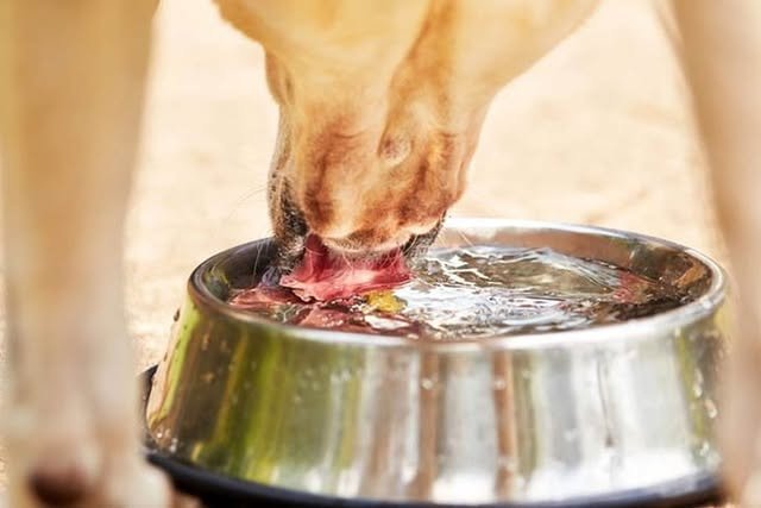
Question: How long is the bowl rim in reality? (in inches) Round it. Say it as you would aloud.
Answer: nine inches

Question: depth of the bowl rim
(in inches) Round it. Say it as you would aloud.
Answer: forty inches

